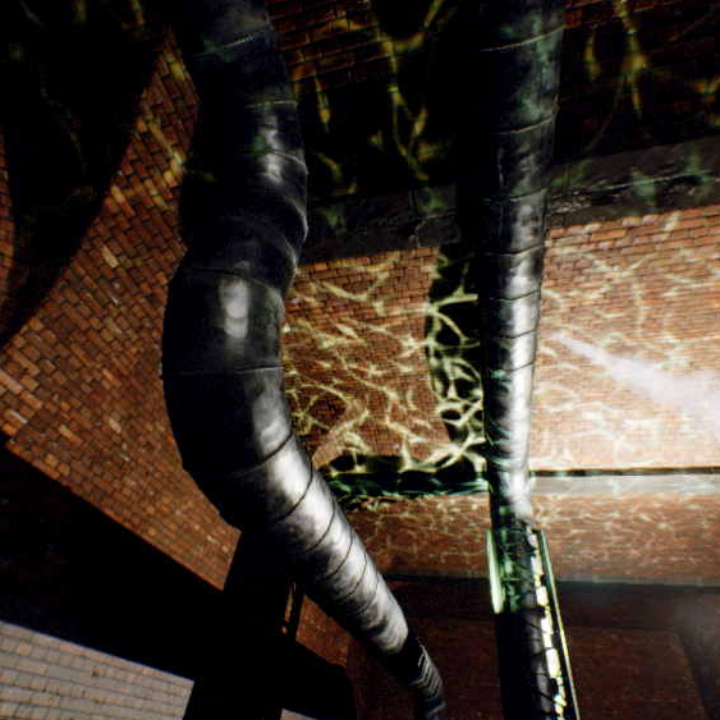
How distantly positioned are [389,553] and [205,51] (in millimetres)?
10571

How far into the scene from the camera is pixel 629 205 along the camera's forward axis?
3380 millimetres

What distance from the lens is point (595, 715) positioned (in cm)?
1150

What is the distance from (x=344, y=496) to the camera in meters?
8.06

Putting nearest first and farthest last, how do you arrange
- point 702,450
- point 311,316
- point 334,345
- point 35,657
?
point 35,657, point 311,316, point 334,345, point 702,450

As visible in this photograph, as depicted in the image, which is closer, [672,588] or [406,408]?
[406,408]

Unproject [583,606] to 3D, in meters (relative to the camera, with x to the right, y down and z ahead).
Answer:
(6.81, 7.52, 12.35)

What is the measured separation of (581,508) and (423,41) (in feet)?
27.3

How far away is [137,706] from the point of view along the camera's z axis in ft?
14.5

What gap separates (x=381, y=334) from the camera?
534 cm

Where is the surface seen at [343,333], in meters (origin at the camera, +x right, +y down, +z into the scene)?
(-0.22, -0.35, 5.38)

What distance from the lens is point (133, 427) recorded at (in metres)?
4.69

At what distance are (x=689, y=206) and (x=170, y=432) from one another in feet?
19.4

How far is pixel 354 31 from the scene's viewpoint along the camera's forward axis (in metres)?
3.09

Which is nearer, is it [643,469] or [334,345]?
[334,345]

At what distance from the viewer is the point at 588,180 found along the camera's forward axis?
3281mm

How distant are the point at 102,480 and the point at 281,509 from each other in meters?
2.91

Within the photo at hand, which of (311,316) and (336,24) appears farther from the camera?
(311,316)

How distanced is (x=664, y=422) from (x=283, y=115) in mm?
6290

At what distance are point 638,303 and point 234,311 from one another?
178 inches

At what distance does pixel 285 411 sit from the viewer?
7.57 feet

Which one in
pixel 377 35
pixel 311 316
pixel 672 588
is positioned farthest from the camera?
pixel 672 588

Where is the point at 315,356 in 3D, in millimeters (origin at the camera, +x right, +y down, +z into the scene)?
(-629, -52, 5770)
